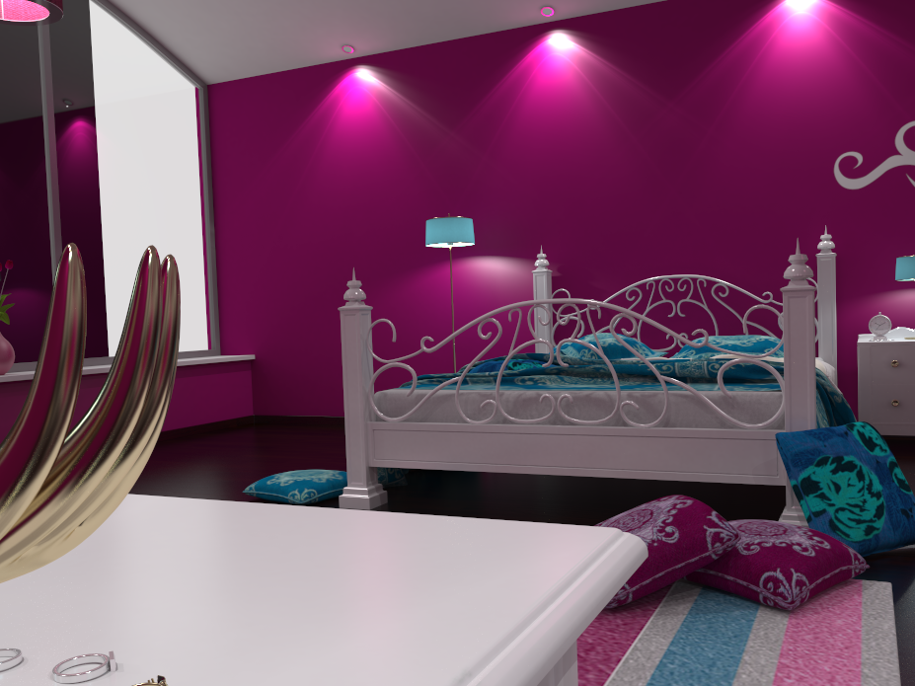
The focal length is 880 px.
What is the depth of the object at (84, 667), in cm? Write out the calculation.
Edges: (52, 674), (115, 661)
Actual size ~ 2.4 cm
Size in the image = sqrt((115 - 52)**2 + (674 - 661)**2) = 64 px
Depth = focal length * actual size / size in the image = 880 * 2.4 / 64 = 33.0 cm
